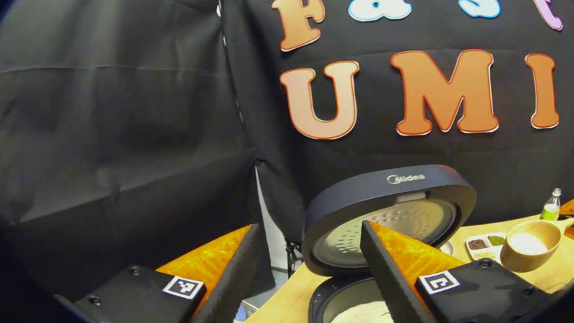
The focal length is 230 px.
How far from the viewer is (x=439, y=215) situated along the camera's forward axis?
0.772 ft

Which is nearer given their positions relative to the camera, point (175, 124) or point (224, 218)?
point (175, 124)

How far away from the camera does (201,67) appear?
2.671ft

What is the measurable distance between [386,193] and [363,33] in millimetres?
724

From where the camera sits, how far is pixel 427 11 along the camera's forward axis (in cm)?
46.7

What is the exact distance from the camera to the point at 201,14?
0.789 metres

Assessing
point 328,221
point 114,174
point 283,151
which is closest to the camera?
point 328,221

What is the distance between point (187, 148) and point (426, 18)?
3.249 feet

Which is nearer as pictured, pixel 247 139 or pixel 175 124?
pixel 175 124

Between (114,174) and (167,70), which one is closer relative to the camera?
(114,174)

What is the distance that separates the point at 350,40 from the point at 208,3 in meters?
0.793

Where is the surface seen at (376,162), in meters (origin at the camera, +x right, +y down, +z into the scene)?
(0.319, 0.009, 0.755)

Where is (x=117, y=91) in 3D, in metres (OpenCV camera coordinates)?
(-0.504, -0.204, 0.480)

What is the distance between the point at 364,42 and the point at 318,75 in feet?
0.759

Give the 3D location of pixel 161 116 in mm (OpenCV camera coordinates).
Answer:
(-420, -152, 640)

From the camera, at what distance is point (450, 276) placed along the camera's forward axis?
0.061 m

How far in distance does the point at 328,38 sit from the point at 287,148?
0.576 meters

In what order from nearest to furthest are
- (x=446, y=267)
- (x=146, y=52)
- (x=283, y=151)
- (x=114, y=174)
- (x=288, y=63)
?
(x=446, y=267) → (x=114, y=174) → (x=146, y=52) → (x=288, y=63) → (x=283, y=151)

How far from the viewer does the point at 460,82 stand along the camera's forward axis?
48.4 cm

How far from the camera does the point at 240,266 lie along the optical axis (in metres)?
0.105

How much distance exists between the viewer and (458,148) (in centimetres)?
56.0

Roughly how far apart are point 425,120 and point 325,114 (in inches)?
14.77

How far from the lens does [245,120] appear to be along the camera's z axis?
1.032 m
